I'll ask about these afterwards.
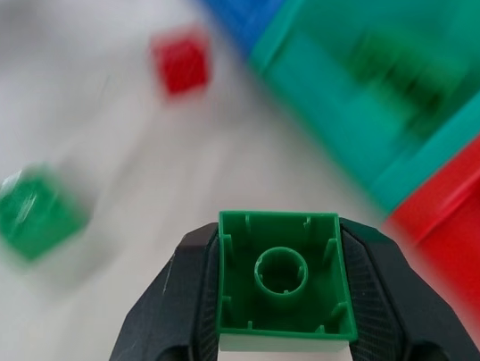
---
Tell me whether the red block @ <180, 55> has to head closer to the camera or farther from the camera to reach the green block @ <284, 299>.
closer
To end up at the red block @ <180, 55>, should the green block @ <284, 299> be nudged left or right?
left
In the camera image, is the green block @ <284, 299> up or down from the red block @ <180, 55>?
down
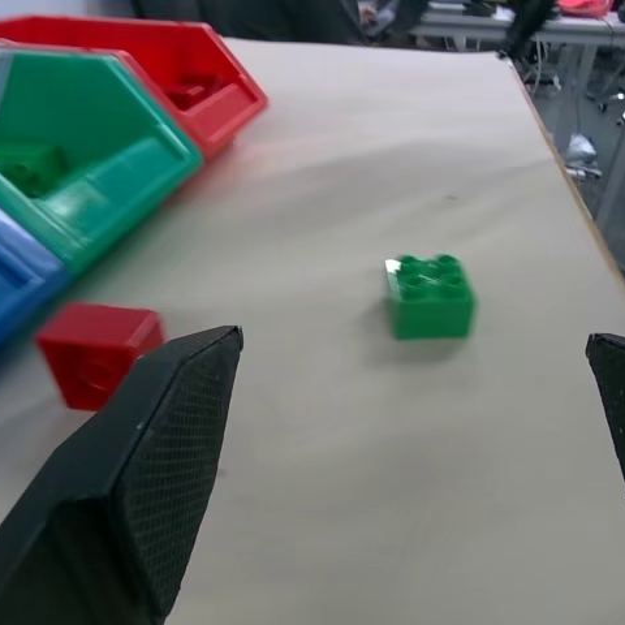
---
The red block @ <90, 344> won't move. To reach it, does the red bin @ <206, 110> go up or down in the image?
down
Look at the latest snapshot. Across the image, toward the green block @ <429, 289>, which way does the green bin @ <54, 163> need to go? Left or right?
right
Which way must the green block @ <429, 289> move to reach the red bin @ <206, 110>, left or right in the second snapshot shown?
left
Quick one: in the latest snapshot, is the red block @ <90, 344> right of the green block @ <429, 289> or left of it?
left
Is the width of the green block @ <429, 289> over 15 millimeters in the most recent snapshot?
Yes.
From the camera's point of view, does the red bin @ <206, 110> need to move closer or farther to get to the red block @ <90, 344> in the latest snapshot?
closer
